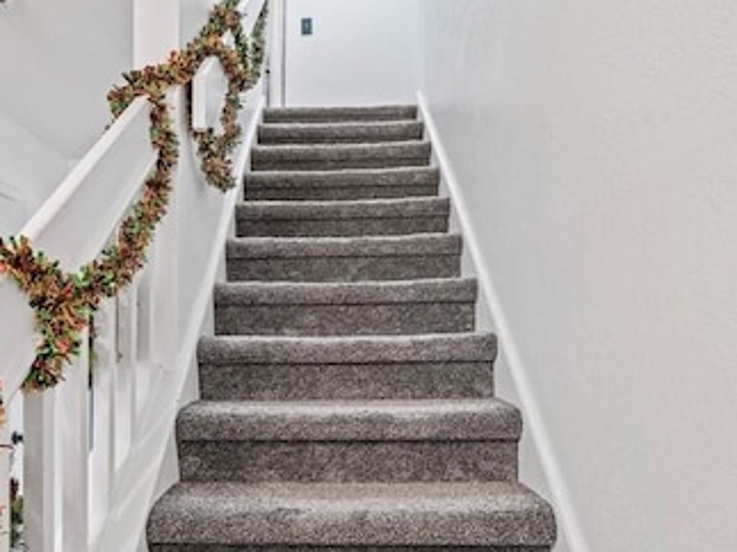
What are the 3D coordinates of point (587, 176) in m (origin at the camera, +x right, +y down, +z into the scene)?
(0.39, -0.17, 1.29)

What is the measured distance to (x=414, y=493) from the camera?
145cm

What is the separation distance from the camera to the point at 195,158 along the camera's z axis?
1.89 meters

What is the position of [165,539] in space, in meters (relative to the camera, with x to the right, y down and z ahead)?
(-0.41, 0.53, 1.26)

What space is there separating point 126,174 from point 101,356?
0.35 meters

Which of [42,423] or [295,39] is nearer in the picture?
[42,423]

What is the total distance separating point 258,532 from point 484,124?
56.2 inches

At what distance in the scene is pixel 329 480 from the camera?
5.08 ft

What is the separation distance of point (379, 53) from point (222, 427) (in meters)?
4.24

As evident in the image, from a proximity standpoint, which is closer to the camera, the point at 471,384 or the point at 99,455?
the point at 99,455

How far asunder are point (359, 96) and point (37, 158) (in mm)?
2672

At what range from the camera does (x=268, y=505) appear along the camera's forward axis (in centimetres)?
131

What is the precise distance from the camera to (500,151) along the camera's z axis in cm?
194

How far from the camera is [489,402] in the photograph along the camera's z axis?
1.71m

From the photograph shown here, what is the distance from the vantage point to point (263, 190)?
2.80 m

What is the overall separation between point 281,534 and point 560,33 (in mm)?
1155

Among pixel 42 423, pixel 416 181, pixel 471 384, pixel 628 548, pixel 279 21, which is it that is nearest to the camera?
pixel 42 423

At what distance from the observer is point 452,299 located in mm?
2126

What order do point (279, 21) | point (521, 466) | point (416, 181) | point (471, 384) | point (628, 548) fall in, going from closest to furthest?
point (628, 548)
point (521, 466)
point (471, 384)
point (416, 181)
point (279, 21)

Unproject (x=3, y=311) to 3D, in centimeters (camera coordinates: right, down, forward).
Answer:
(-44, 4, 77)

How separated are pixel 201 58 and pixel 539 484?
1.37 m

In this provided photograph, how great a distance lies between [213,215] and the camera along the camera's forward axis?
7.18 ft

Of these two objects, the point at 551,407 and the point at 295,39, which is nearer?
the point at 551,407
